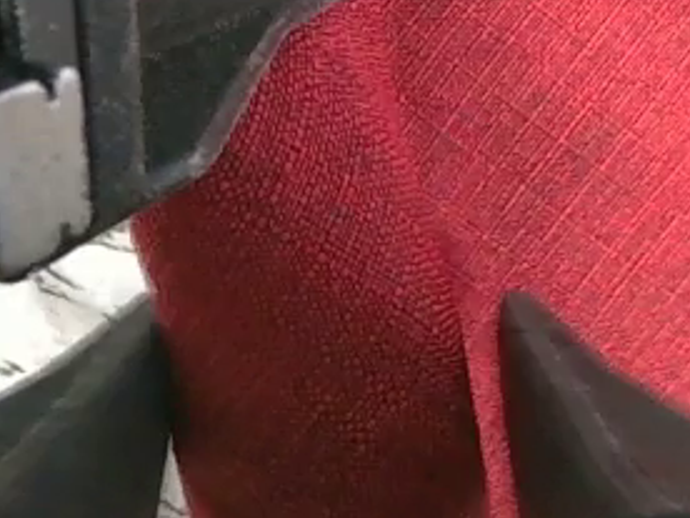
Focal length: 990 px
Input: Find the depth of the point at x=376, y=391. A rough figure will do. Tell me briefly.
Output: Roughly 14cm from the viewpoint.
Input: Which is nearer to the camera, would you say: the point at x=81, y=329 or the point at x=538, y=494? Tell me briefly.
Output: Closer: the point at x=538, y=494
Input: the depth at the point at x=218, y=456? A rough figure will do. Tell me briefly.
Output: 14cm.
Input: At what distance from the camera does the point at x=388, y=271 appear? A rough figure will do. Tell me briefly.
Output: It's roughly 13cm from the lens.
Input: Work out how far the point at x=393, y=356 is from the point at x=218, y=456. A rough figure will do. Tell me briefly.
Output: Approximately 3cm.
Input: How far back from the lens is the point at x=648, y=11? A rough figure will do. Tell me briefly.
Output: Roughly 16cm from the viewpoint.
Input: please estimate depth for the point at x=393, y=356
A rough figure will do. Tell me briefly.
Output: I'd say 14cm.
